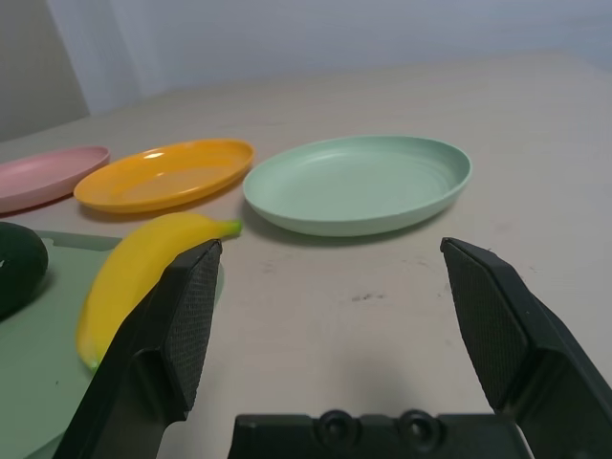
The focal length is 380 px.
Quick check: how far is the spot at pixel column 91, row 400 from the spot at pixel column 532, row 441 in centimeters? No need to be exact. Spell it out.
Nine centimetres
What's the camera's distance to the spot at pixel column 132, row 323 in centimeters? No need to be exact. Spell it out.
Nine centimetres
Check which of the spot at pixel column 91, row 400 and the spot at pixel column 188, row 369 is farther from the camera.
The spot at pixel column 188, row 369
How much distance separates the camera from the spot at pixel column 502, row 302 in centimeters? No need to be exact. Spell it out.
Nine centimetres
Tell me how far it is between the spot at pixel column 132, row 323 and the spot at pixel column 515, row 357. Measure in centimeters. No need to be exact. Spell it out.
Nine centimetres
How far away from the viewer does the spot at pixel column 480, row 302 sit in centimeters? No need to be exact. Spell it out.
Ten centimetres
